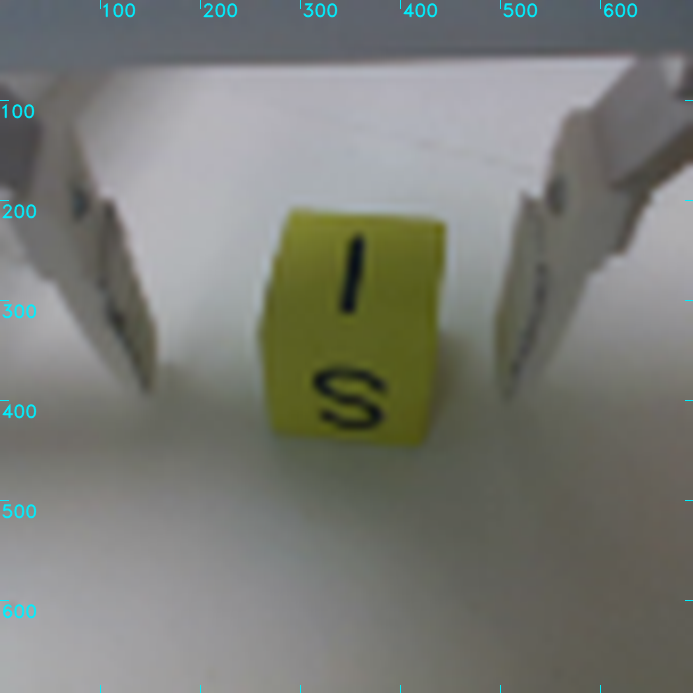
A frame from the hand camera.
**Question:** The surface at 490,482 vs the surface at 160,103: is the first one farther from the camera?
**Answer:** No.

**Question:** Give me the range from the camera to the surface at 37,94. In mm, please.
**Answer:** The camera is 247 mm from the surface at 37,94.

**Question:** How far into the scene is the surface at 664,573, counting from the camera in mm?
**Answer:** That's 161 mm.

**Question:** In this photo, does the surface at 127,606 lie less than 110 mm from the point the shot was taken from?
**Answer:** No.

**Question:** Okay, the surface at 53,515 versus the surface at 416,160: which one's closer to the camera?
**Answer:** The surface at 53,515 is nearer.

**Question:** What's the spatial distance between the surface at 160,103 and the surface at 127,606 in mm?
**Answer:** About 149 mm apart.

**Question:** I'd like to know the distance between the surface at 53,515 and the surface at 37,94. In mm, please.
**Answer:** It's about 134 mm.

